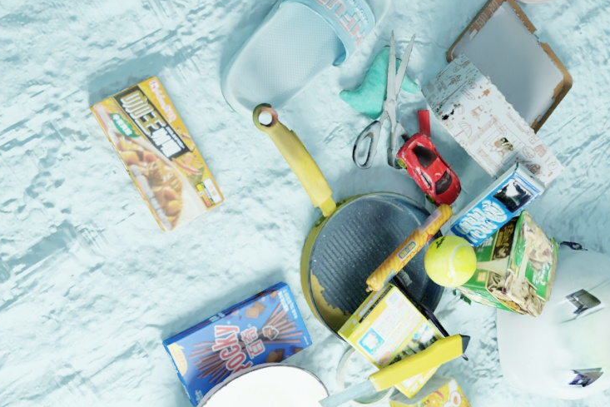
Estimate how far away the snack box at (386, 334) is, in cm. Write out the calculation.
Opposite edges: (359, 306), (432, 375)
Real span across the line of sight ≈ 12.6 cm
Span in the image = √((432 − 359)² + (375 − 306)²) = 100 px
Focal length ≈ 760 px
Depth = focal length × real span ÷ span in the image = 760 × 12.6 ÷ 100 = 95.8 cm
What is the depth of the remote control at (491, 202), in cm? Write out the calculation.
Opposite edges: (460, 237), (532, 174)
Real span across the line of sight ≈ 11.8 cm
Span in the image = √((532 − 460)² + (237 − 174)²) = 96 px
Depth = focal length × real span ÷ span in the image = 760 × 11.8 ÷ 96 = 93.4 cm
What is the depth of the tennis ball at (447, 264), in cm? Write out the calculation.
Opposite edges: (423, 261), (477, 261)
Real span across the line of sight ≈ 6.7 cm
Span in the image = 477 − 423 = 54 px
Depth = focal length × real span ÷ span in the image = 760 × 6.7 ÷ 54 = 94.3 cm
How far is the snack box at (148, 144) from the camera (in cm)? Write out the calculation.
Opposite edges: (122, 91), (194, 218)
Real span across the line of sight ≈ 15.8 cm
Span in the image = √((194 − 122)² + (218 − 91)²) = 146 px
Depth = focal length × real span ÷ span in the image = 760 × 15.8 ÷ 146 = 82.2 cm
